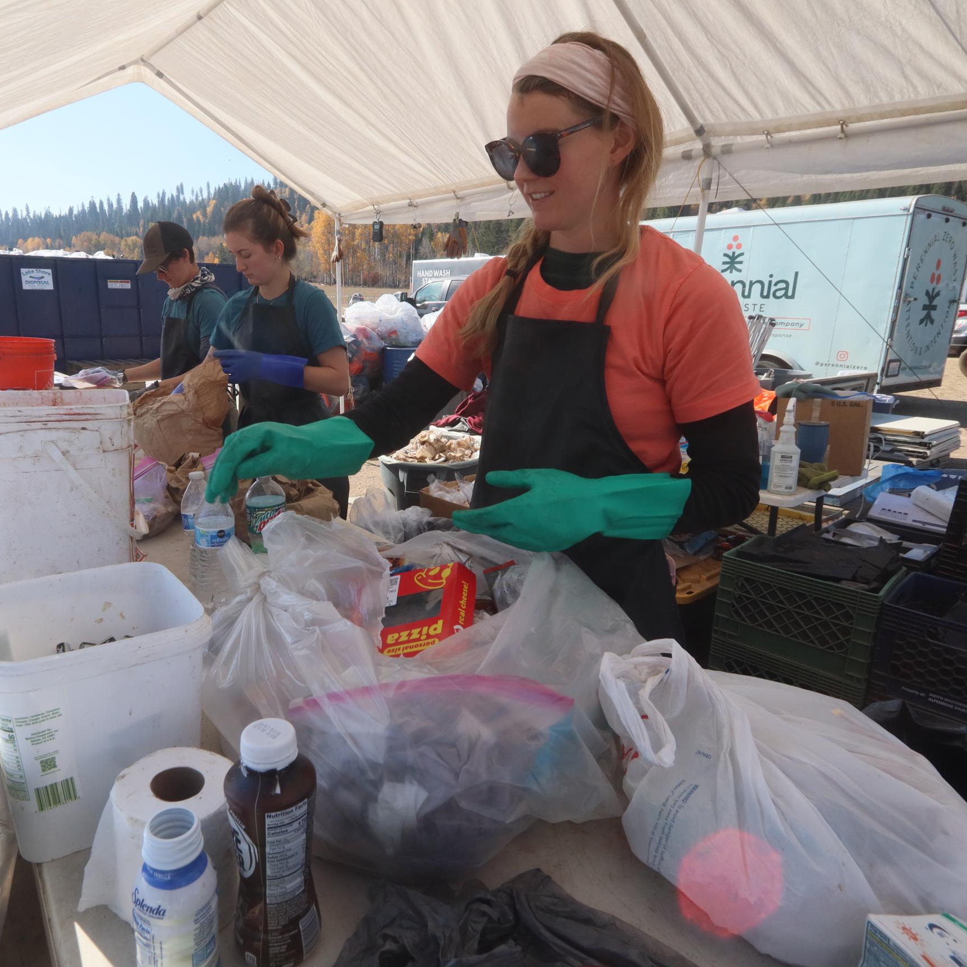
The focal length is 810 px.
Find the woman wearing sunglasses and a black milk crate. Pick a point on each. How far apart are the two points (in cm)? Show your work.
Woman wearing sunglasses: pixel (575, 351), depth ~ 111.3 cm
Black milk crate: pixel (799, 616), depth ~ 179.5 cm
Gap across the image ~ 82.0 cm
Depth gap = 179.5 - 111.3 = 68.2 cm
Straight-line distance = sqrt(gap across the image**2 + depth gap**2) = sqrt(82.0**2 + 68.2**2) = 106.7 cm
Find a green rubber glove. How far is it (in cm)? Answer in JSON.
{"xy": [576, 508], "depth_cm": 102.4}
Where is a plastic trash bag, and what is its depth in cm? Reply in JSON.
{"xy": [421, 711], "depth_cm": 77.9}
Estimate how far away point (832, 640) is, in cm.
176.1
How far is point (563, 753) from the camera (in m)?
0.79
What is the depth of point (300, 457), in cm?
120.3
